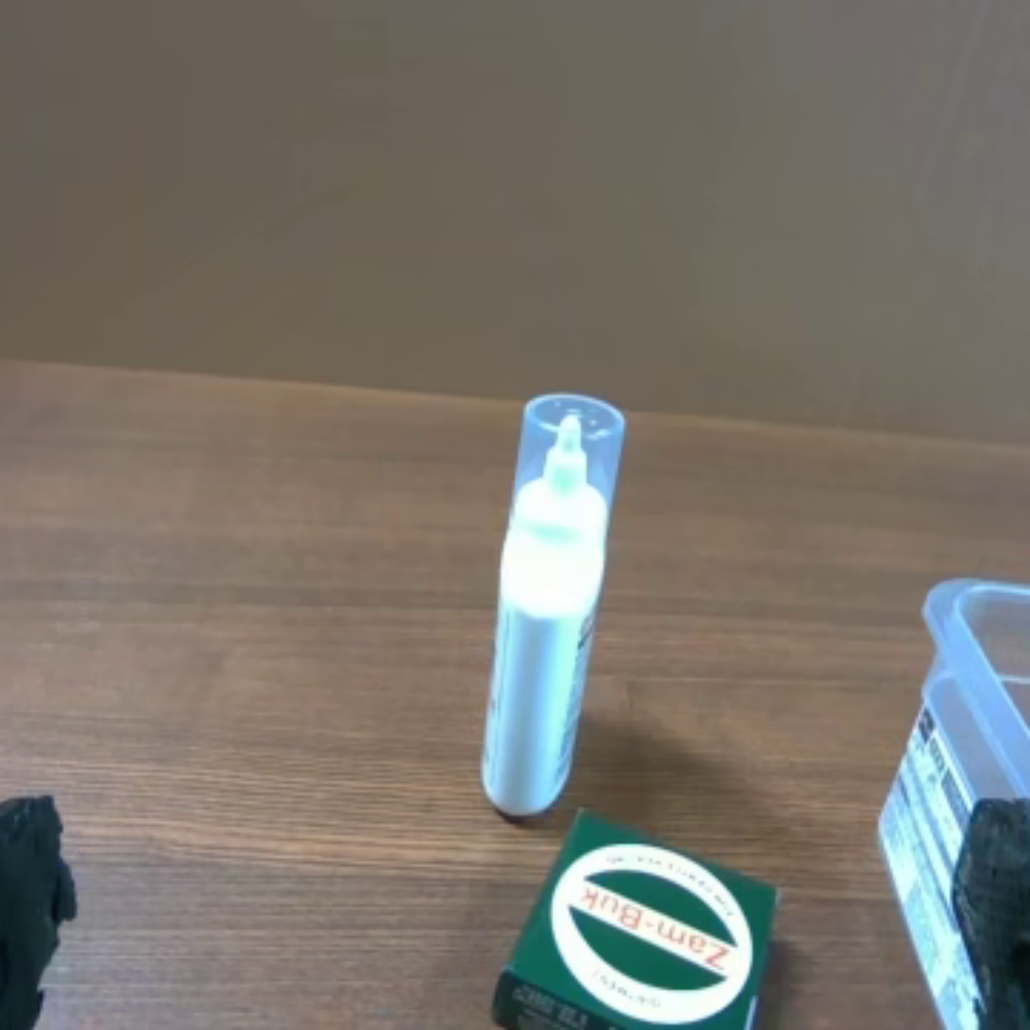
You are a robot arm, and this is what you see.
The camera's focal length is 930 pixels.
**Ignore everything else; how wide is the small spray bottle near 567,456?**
~2.8 centimetres

